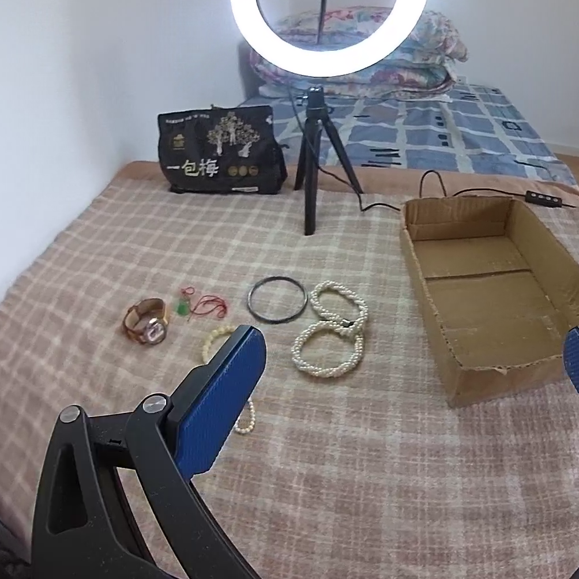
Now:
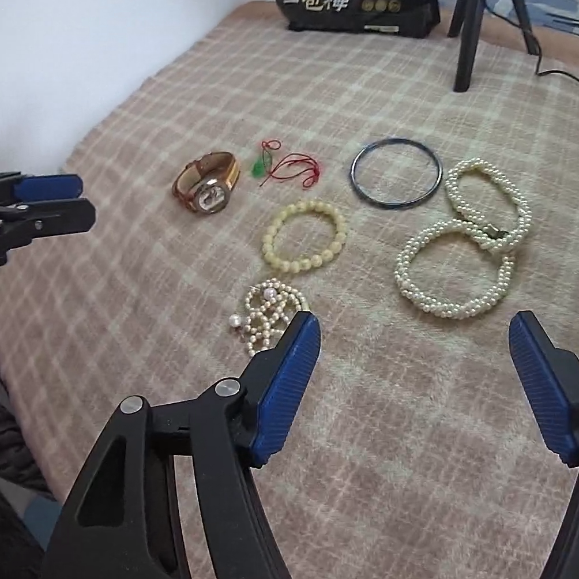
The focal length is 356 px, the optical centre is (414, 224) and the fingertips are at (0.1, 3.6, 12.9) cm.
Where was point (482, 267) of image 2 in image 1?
[344, 345]
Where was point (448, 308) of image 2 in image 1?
[329, 370]
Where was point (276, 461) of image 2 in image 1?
[250, 486]
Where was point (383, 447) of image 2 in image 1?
[316, 459]
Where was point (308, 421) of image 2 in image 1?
[265, 454]
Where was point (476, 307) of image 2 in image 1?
[346, 366]
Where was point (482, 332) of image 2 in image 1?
[354, 380]
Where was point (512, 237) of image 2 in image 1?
[358, 323]
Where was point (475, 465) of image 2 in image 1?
[375, 454]
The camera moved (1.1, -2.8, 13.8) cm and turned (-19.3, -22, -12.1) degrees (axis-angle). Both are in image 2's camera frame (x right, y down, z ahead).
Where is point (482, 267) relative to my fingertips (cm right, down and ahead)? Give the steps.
In image 1: (344, 345)
Lens distortion: too large to triangulate
Depth: about 21.8 cm
Right of the camera: about 4.3 cm
Down from the camera: about 2.7 cm
From the fingertips = (right, down, depth) - fingertips = (4.3, 2.7, 21.8) - (0.1, 3.6, 12.9) = (4.2, -0.9, 8.9) cm
Is that point where the fingertips would close? no
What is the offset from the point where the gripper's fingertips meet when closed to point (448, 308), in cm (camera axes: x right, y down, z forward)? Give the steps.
In image 1: (329, 370)
Lens distortion: too large to triangulate
Depth: about 19.6 cm
Right of the camera = (x - centre x) * depth / focal length = (448 - 414) * 19.6 / 356 = 1.9 cm
Down from the camera = (y - centre y) * depth / focal length = (308 - 224) * 19.6 / 356 = 4.6 cm
From the fingertips = (right, down, depth) - fingertips = (1.9, 4.6, 19.6) - (0.1, 3.6, 12.9) = (1.8, 1.0, 6.7) cm
Is that point where the fingertips would close? no
